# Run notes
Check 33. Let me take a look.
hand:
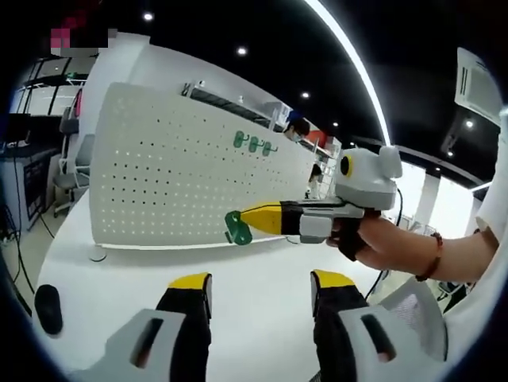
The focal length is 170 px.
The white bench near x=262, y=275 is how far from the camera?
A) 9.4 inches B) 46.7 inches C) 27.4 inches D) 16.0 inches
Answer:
D
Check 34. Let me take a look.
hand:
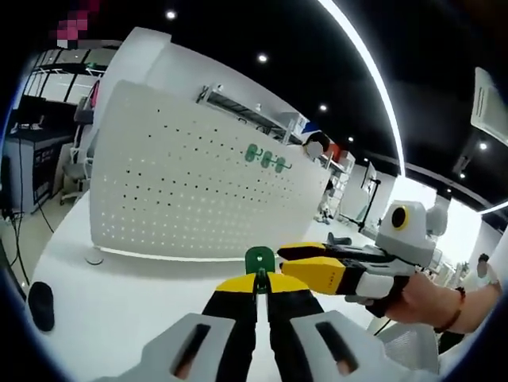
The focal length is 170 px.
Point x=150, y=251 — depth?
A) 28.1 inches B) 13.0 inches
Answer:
B
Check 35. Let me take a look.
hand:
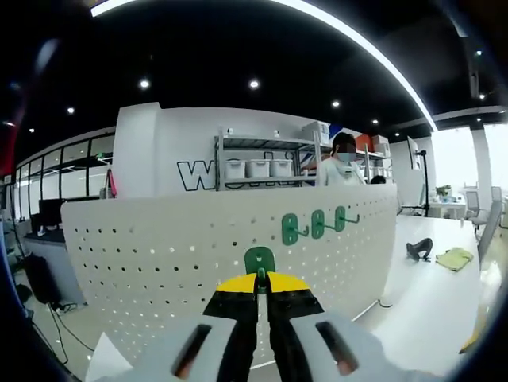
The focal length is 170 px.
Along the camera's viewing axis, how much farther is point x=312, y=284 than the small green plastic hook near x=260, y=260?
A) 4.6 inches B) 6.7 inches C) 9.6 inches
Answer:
A
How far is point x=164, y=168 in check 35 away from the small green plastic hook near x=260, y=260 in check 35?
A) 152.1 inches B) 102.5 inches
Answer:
B
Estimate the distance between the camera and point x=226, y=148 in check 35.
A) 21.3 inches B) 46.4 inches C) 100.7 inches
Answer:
C
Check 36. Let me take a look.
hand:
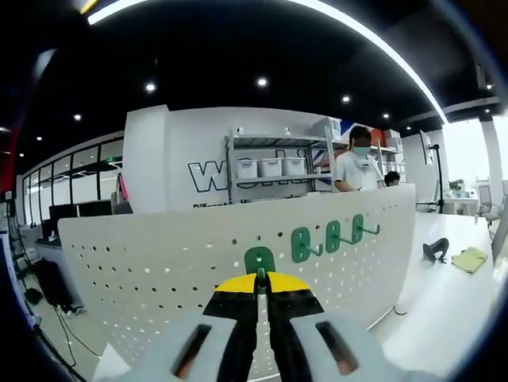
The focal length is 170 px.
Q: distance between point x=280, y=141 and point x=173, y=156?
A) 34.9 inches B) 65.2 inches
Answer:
B
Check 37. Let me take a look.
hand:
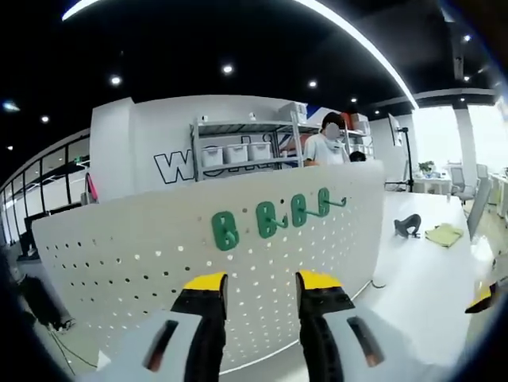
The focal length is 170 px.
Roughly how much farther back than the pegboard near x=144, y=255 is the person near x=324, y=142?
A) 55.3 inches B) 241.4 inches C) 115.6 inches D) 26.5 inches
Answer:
A
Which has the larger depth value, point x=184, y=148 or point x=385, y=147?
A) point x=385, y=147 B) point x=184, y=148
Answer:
A
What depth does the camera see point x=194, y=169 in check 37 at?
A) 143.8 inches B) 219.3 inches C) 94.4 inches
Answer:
C
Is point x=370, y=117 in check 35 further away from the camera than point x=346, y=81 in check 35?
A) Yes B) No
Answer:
A
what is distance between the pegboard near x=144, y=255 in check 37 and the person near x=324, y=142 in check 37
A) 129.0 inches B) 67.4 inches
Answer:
B
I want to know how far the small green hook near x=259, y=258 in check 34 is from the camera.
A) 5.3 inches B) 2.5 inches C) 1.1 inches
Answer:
A
